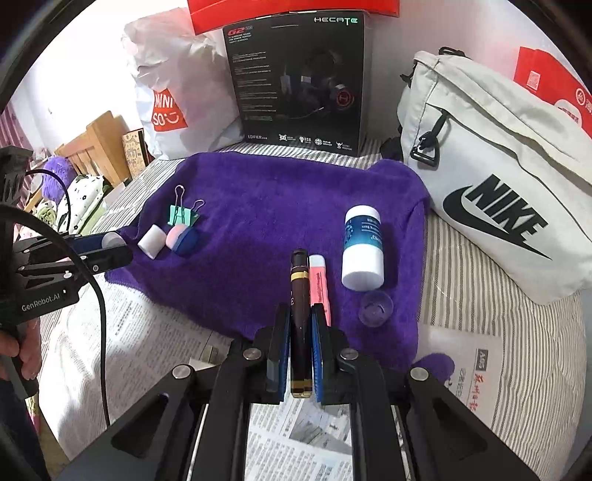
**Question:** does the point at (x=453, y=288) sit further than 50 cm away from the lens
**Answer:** No.

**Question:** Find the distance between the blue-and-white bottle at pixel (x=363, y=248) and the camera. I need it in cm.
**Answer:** Approx. 18.1 cm.

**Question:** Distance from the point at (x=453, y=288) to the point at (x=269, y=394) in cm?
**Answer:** Approx. 21.0 cm.

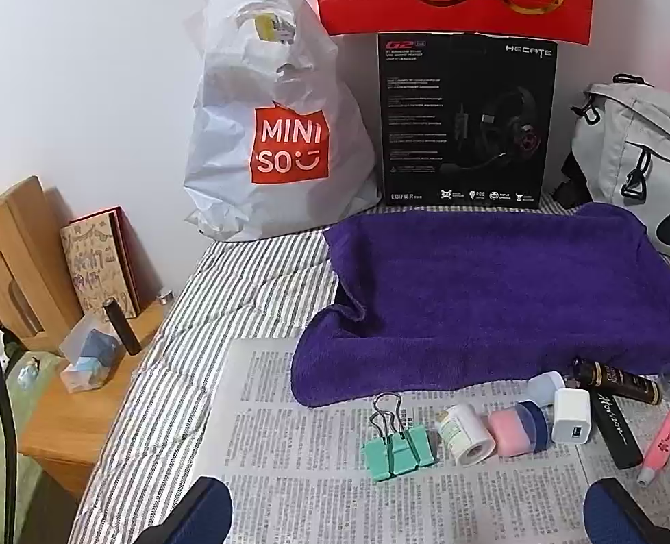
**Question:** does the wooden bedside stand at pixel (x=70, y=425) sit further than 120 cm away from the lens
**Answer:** No.

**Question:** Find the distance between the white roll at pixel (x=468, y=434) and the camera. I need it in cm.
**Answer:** Approx. 23.1 cm.

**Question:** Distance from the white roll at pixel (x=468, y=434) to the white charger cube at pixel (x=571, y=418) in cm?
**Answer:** Approx. 7.0 cm.

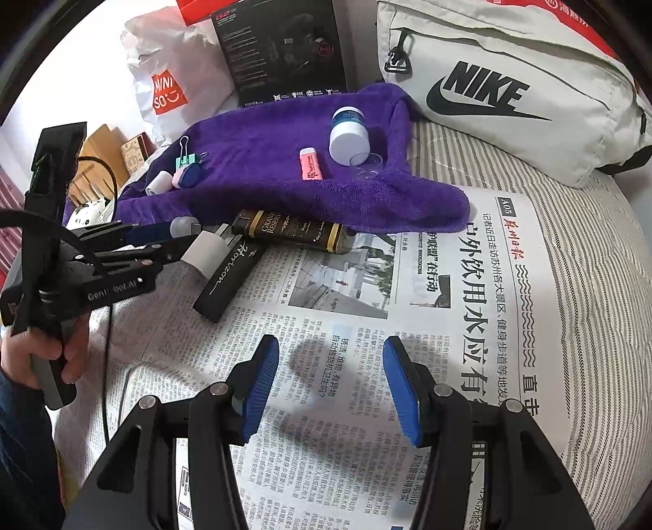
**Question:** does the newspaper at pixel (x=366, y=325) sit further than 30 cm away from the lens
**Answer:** No.

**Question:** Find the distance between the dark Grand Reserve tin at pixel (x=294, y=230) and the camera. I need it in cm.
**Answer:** Approx. 16.4 cm.

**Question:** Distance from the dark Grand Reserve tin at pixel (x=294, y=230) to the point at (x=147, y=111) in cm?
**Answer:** Approx. 49.3 cm.

